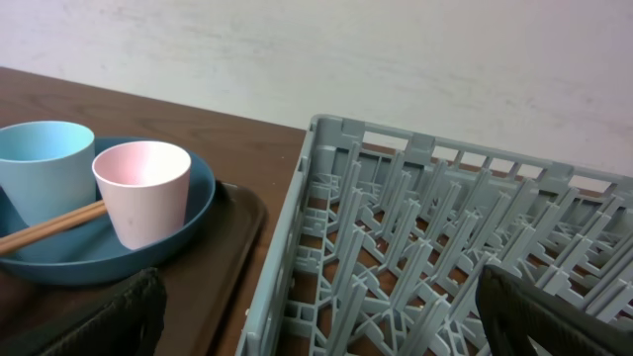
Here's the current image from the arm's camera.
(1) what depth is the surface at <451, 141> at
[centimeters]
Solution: ~41.2 cm
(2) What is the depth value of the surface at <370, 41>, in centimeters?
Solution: ~53.7 cm
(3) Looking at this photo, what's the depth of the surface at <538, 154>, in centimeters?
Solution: ~59.5 cm
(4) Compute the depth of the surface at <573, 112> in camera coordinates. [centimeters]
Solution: ~55.2 cm
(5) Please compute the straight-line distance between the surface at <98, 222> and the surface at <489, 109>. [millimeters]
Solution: ~605 mm
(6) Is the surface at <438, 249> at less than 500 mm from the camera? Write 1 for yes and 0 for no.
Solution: 1
